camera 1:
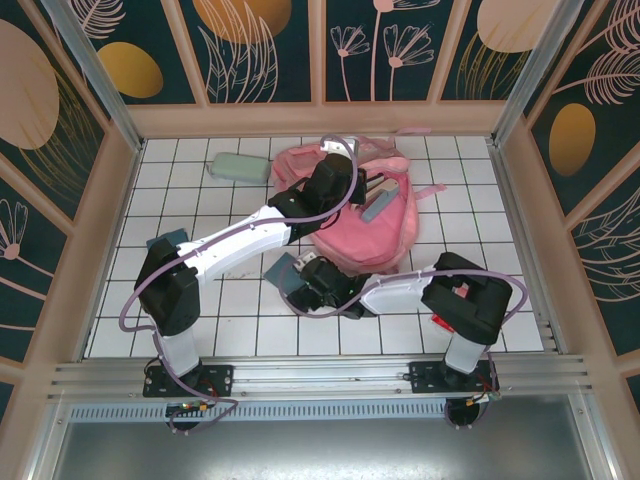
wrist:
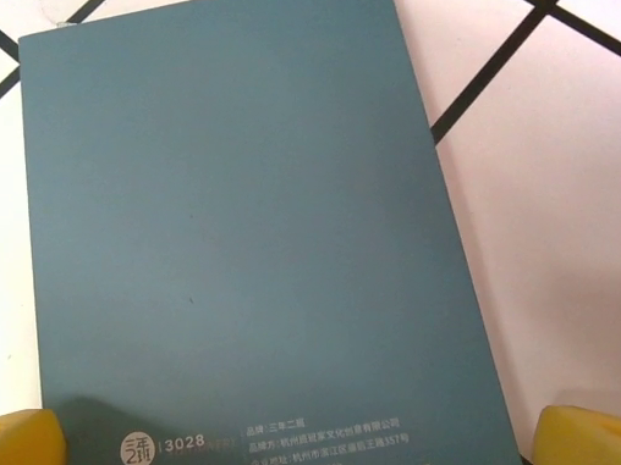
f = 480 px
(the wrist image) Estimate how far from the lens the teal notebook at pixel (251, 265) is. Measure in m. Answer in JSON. {"estimate_m": 0.105}
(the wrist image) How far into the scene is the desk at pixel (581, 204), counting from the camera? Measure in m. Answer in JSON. {"estimate_m": 0.116}
